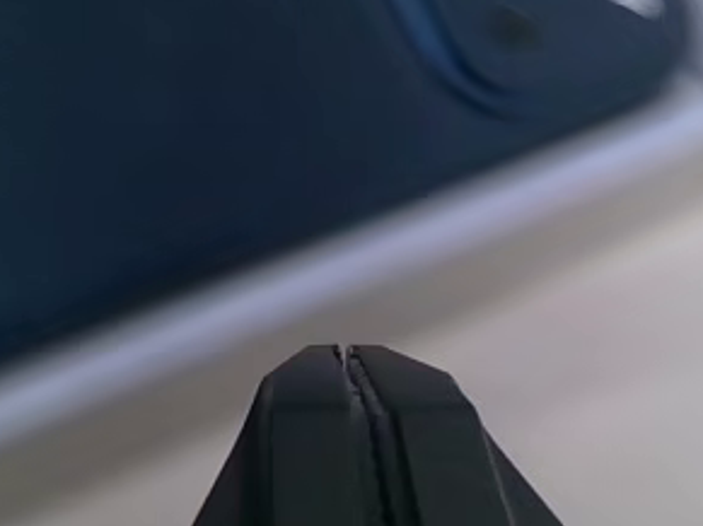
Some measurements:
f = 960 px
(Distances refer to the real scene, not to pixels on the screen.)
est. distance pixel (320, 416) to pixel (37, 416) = 42 mm
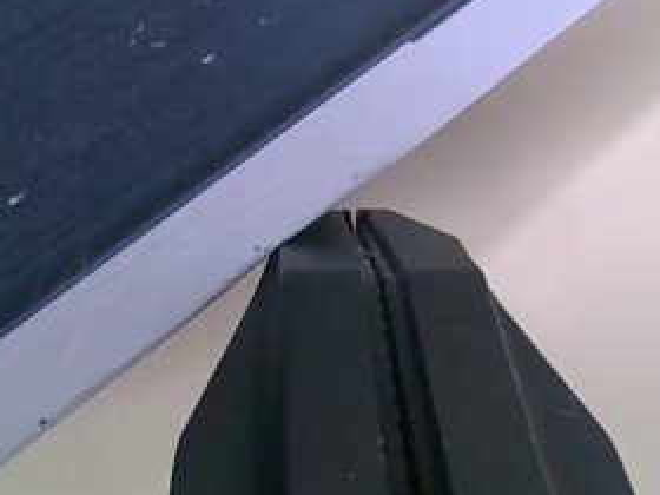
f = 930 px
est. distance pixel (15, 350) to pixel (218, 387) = 20 mm
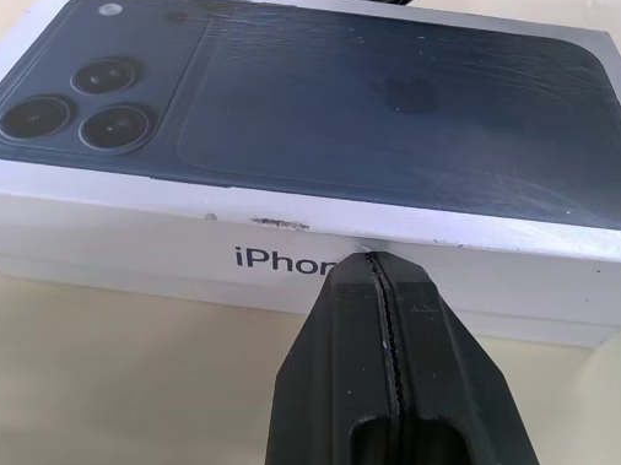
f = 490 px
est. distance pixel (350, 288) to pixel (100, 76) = 87 mm
